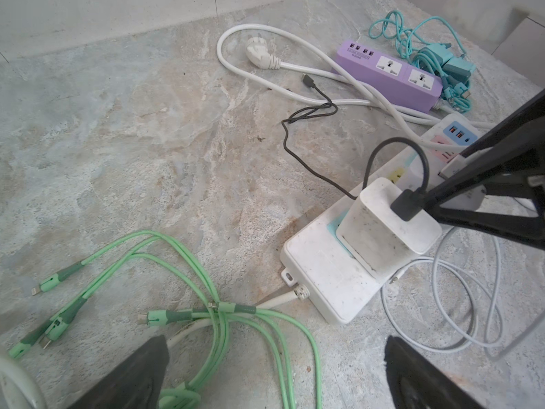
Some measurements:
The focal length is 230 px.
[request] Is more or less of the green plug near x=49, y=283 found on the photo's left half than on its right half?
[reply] more
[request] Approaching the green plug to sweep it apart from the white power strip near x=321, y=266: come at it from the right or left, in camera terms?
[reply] right
